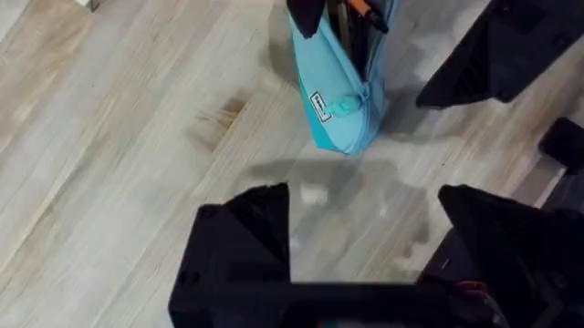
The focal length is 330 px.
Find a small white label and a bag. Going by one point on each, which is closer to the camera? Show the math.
Small white label: at (317, 100), depth ≈ 36.0 cm
Bag: at (343, 97), depth ≈ 32.5 cm
Comparison: 32.5 < 36.0
Closer: bag
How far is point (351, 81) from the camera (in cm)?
31.5
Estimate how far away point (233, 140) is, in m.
0.411
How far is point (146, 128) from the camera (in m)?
0.418
